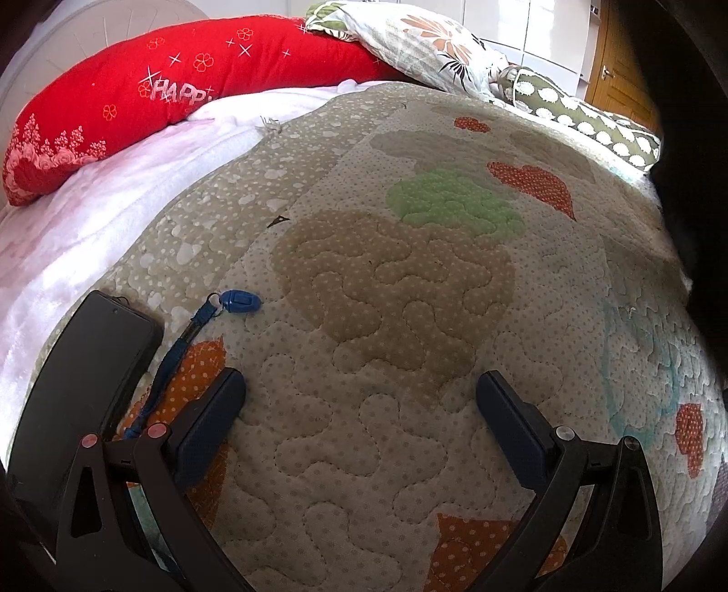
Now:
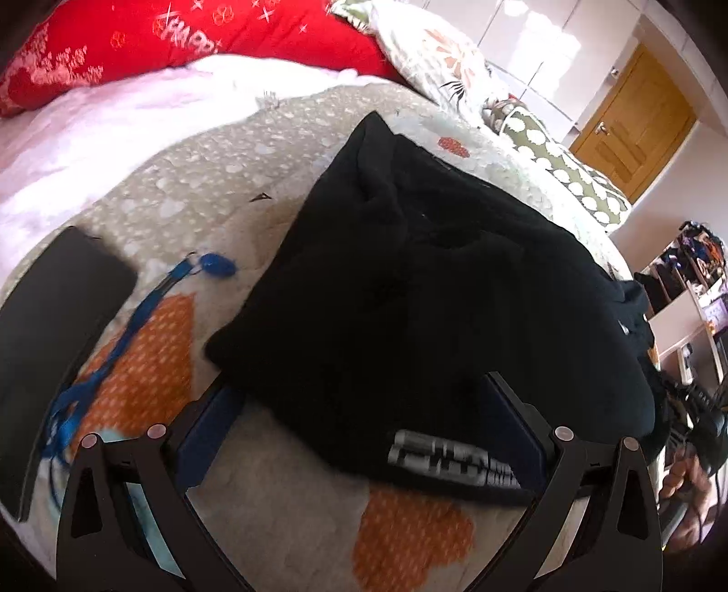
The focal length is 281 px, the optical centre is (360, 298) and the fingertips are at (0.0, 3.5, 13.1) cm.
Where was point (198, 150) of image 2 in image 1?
[208, 191]
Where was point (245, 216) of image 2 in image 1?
[263, 244]
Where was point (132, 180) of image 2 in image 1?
[148, 234]
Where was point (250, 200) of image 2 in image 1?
[267, 226]
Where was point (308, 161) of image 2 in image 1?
[323, 174]
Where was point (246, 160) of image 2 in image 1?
[258, 188]
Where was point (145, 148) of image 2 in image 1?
[156, 204]
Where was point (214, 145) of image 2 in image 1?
[223, 183]
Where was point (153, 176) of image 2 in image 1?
[167, 226]
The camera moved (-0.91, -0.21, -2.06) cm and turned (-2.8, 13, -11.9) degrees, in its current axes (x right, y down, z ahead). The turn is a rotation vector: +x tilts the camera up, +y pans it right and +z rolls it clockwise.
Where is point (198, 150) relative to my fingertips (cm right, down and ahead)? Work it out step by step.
Same point in image 1: (208, 191)
Lens distortion: too large to triangulate
Estimated depth: about 17.3 cm
Right of the camera: about -12.9 cm
Down from the camera: about -11.7 cm
From the fingertips = (right, down, depth) - fingertips = (-12.9, -11.7, 17.3) - (0.0, 3.5, 13.1) = (-12.9, -15.2, 4.2) cm
Would the fingertips close on that exact spot? no
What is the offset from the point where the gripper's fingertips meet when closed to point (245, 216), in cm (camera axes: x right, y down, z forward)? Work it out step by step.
Same point in image 1: (263, 244)
Lens distortion: too large to triangulate
Estimated depth: about 15.4 cm
Right of the camera: about -6.9 cm
Down from the camera: about -4.9 cm
From the fingertips = (right, down, depth) - fingertips = (-6.9, -4.9, 15.4) - (0.0, 3.5, 13.1) = (-6.9, -8.4, 2.3) cm
Would the fingertips close on that exact spot? no
